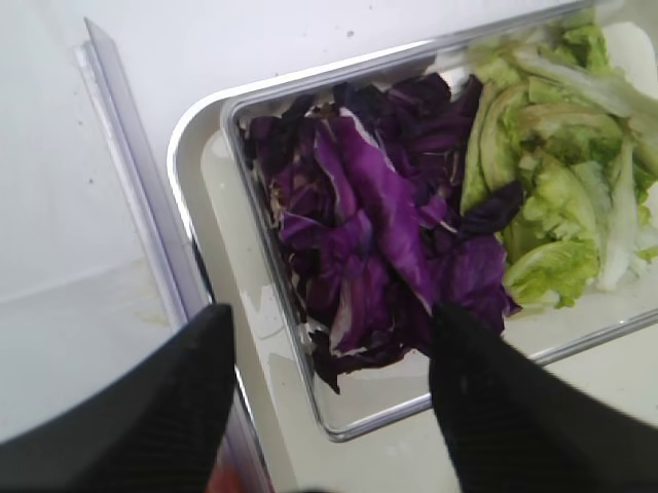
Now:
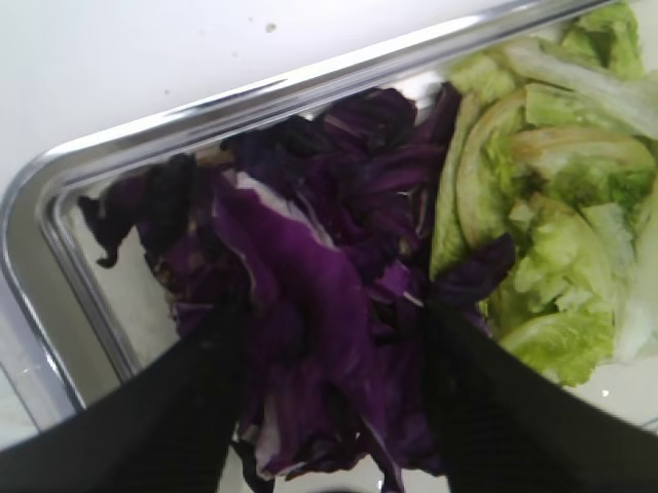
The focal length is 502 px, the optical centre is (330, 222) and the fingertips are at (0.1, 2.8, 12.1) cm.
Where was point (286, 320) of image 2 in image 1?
[360, 226]
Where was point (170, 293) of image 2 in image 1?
[278, 204]
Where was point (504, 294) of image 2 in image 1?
[515, 232]
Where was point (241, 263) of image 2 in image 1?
[330, 183]
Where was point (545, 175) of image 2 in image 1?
[544, 136]
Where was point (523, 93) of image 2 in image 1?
[527, 82]
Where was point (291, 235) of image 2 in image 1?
[369, 156]
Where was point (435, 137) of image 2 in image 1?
[464, 112]
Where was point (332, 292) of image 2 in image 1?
[394, 202]
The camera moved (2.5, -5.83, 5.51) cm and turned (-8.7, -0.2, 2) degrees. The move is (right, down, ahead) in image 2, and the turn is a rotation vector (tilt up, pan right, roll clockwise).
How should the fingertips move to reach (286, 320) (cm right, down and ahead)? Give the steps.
Match in image 1: (360, 226)
Lens distortion: small
Corrected for the turn = (360, 226) rotated by (8.7, 0.2, -2) degrees = (361, 148)
Shift in y = 148 - 320 = -172 px
Pixels from centre = 148 - 222 = -74 px
Depth = (focal length · move down - pixels from centre · move ahead) / shift = (502 · (-5.83) - (-74) · 5.51) / (-172) = (-2926.66 - (-407.74)) / (-172) = -2518.92 / (-172) = 14.6 cm
Right of the camera = (x - centre x) · depth / focal length = (286 - 330) · 14.6 / 502 = -1.3 cm
Down from the camera = (y - centre y) · depth / focal length = (320 - 222) · 14.6 / 502 = 2.9 cm
Offset = (right, down, depth) - fingertips = (-1.3, 2.9, 14.6) - (0.1, 2.8, 12.1) = (-1.4, 0.1, 2.5) cm
Between the fingers? no
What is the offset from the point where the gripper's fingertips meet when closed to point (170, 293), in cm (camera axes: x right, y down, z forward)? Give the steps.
Match in image 1: (278, 204)
Lens distortion: small
Corrected for the turn = (278, 204) rotated by (8.7, 0.2, -2) degrees = (277, 129)
Shift in y = 129 - 293 = -164 px
Pixels from centre = 129 - 222 = -93 px
Depth = (focal length · move down - pixels from centre · move ahead) / shift = (502 · (-5.83) - (-93) · 5.51) / (-164) = (-2926.66 - (-512.43)) / (-164) = -2414.23 / (-164) = 14.7 cm
Right of the camera = (x - centre x) · depth / focal length = (170 - 330) · 14.7 / 502 = -4.7 cm
Down from the camera = (y - centre y) · depth / focal length = (293 - 222) · 14.7 / 502 = 2.1 cm
Offset = (right, down, depth) - fingertips = (-4.7, 2.1, 14.7) - (0.1, 2.8, 12.1) = (-4.8, -0.7, 2.6) cm
Between the fingers? no
